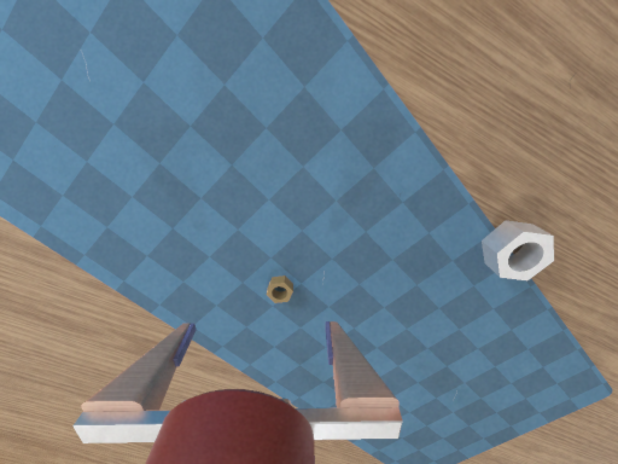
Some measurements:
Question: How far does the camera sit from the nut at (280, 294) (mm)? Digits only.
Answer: 199

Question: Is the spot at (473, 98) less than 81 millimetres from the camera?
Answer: no

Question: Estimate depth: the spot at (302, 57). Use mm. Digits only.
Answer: 140

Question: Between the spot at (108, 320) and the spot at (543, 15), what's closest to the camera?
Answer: spot at (543, 15)

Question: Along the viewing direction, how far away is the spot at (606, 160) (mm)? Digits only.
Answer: 166

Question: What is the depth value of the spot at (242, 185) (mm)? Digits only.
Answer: 168

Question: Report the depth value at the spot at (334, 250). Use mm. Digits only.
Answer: 188

